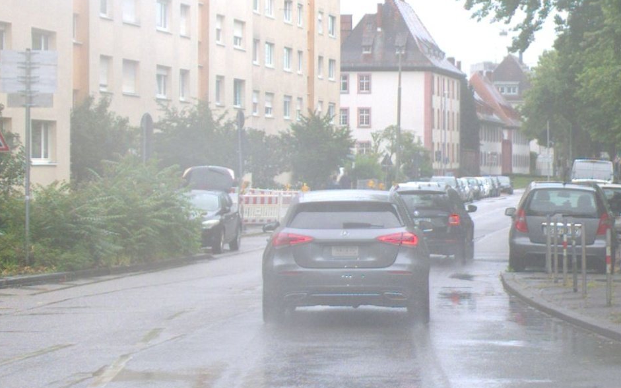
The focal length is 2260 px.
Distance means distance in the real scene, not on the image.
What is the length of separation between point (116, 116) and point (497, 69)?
178ft

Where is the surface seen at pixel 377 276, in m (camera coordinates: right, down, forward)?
(0.67, 0.83, 22.94)

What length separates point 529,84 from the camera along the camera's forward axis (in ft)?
75.4

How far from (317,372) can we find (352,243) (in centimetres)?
135

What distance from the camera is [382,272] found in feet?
74.9

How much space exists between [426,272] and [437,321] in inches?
20.3

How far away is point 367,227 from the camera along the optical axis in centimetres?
2303

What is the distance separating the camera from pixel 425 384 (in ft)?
75.5

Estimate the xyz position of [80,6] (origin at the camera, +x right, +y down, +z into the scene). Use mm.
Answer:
(-7210, -5844, 71297)

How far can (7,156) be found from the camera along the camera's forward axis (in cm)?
5866

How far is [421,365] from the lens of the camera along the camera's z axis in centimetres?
2299

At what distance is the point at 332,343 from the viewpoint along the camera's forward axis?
23.0m

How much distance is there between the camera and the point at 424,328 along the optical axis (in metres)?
23.0

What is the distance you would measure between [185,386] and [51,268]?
1556 cm

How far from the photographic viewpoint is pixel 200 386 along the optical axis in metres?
22.9

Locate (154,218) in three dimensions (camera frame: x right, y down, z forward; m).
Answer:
(-3.08, 0.49, 44.74)
